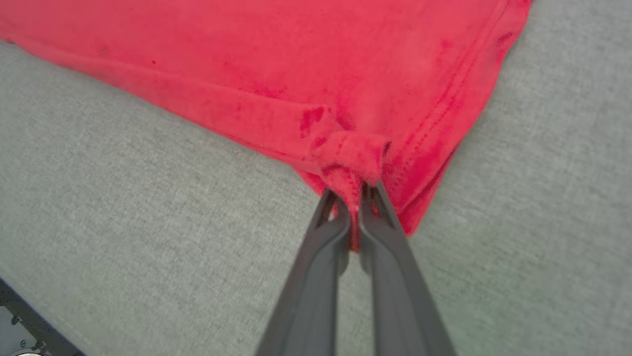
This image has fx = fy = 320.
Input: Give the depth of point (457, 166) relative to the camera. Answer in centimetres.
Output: 13.3 cm
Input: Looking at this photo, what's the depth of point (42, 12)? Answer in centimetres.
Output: 19.3 cm
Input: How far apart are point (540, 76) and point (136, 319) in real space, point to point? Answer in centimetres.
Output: 21.5 cm
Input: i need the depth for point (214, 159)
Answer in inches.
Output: 6.2 in
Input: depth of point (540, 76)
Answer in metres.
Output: 0.136 m
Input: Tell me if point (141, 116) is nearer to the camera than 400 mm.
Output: Yep
